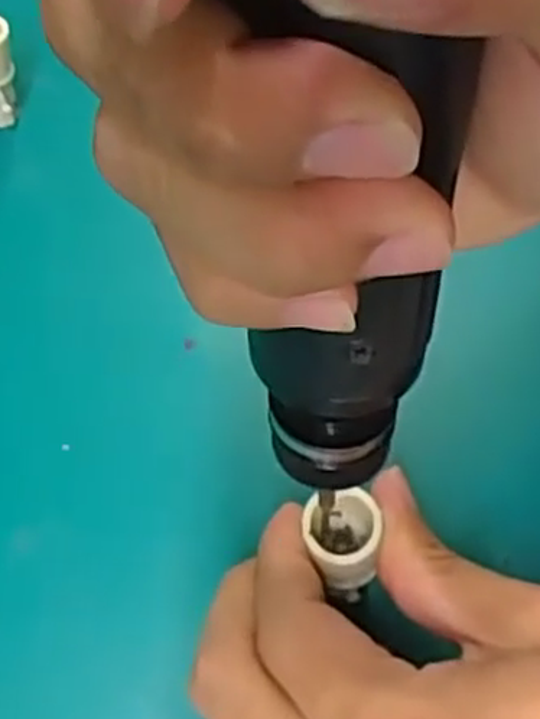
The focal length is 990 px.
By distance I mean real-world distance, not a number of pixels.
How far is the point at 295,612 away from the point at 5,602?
9.2 centimetres

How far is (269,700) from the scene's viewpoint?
0.715ft

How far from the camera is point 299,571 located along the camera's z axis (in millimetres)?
232

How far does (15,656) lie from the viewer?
267mm

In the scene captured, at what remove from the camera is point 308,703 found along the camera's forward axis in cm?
21.1

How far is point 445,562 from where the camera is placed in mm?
236

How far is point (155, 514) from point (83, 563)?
23 mm

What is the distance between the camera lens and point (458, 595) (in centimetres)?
23.0

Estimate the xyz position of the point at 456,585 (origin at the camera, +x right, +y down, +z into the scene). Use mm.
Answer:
(42, 49, 231)

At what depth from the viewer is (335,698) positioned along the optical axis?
20.5 centimetres

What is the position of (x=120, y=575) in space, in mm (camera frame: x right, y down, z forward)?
(-40, 56, 274)

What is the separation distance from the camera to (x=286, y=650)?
0.715 feet

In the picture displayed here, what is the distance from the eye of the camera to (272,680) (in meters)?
0.220

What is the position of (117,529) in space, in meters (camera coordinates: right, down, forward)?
(-0.041, 0.045, 0.279)

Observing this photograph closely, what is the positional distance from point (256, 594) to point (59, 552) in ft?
0.227
